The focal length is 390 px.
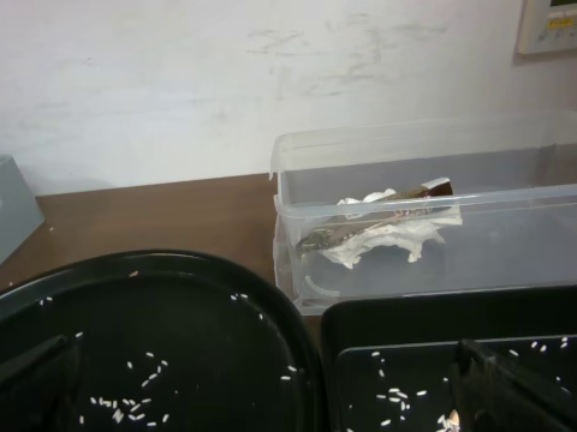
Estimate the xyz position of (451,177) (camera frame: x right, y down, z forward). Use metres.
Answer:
(0.194, -0.047, 0.479)

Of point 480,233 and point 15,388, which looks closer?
point 15,388

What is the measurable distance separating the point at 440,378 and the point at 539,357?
7.4 centimetres

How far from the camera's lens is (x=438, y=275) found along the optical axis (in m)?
0.352

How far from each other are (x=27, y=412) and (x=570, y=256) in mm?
386

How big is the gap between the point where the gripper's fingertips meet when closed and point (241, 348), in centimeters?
22.9

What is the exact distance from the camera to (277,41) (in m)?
0.533

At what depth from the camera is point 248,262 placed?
42.1 centimetres

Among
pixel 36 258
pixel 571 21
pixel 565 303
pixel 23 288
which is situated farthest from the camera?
pixel 571 21

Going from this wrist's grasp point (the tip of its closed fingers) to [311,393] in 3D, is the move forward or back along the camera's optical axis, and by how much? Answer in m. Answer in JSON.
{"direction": "forward", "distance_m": 0.173}

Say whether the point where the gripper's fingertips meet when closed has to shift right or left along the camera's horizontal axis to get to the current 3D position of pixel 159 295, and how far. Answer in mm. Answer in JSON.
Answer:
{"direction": "left", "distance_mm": 120}

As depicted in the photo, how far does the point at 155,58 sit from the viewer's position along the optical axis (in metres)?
0.538

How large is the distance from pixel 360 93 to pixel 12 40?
499 millimetres

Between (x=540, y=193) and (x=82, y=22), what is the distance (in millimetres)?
570

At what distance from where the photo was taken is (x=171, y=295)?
37.4cm

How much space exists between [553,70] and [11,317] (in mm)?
735

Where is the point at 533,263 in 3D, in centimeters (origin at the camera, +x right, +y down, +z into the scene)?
(20.5, 4.0, 34.0)

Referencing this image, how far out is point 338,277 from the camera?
37.3cm

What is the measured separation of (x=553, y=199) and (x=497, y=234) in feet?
0.148

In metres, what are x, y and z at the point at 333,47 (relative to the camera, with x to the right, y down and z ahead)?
(0.061, -0.232, 0.539)

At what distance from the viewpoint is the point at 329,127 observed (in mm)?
595

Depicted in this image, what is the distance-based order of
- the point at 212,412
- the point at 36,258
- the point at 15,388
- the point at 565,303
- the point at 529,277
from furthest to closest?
the point at 36,258 > the point at 529,277 > the point at 565,303 > the point at 212,412 > the point at 15,388

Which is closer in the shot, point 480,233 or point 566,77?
point 480,233

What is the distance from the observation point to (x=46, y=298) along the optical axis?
15.15 inches

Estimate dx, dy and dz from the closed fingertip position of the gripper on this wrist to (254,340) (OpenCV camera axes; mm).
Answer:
(-22, 67, 223)

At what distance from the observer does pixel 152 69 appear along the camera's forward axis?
544mm

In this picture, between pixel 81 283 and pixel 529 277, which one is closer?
pixel 529 277
